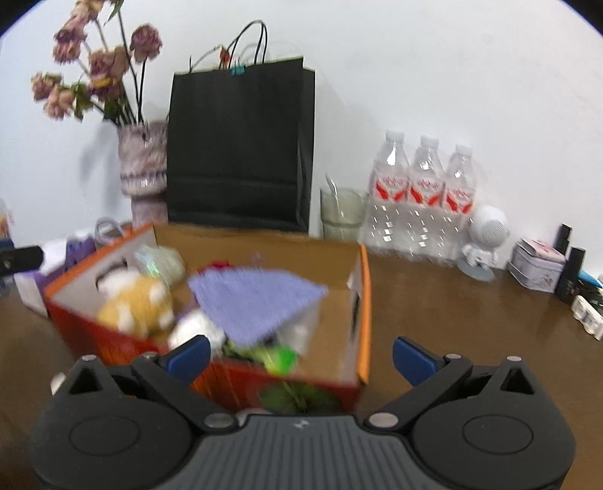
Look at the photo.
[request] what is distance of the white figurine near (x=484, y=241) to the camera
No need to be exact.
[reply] Around 424 mm
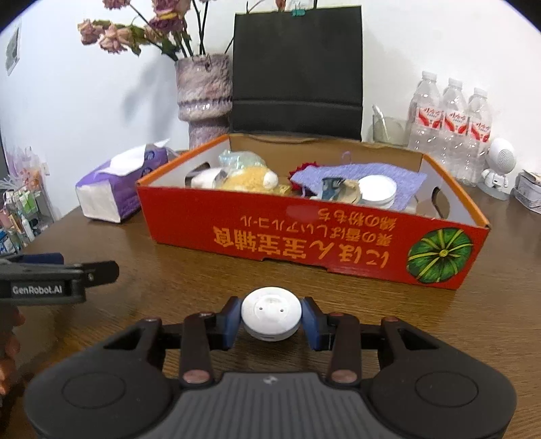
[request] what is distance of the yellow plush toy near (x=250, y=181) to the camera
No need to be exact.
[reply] Around 255 mm
